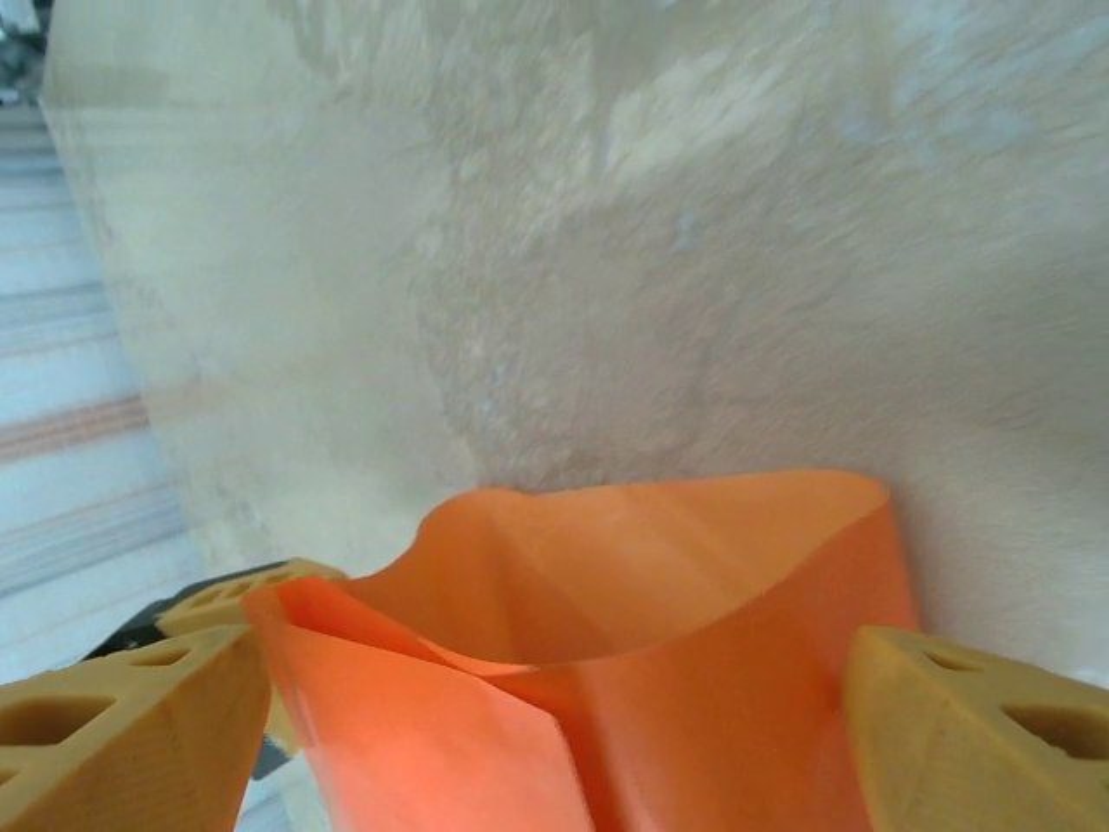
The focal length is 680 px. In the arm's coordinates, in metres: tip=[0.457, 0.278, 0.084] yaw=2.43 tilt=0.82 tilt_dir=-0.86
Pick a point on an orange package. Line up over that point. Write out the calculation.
Orange package: at (610, 694)
Going straight down, the gripper lands at: (555, 658)
Gap right in the picture ~ 0.010 m
Gap up in the picture ~ -0.001 m
Picture right, in the arm's axes = (cos(yaw), sin(yaw)) = (cos(2.43), sin(2.43)) = (-0.757, 0.653)
Picture up, in the arm's axes = (-sin(yaw), cos(yaw)) = (-0.653, -0.757)
Move = gap right * picture right + gap up * picture up = 0.010 * (-0.757, 0.653) + (-0.001) * (-0.653, -0.757) = (-0.007, 0.007) m
New position = tip + move = (0.457, 0.278) + (-0.007, 0.007) = (0.450, 0.285) m
Distance to move = sqrt((-0.007)**2 + 0.007**2) = 0.010 m
Lined up before the move (within 0.02 m)? 0.010 < 0.02, so yes
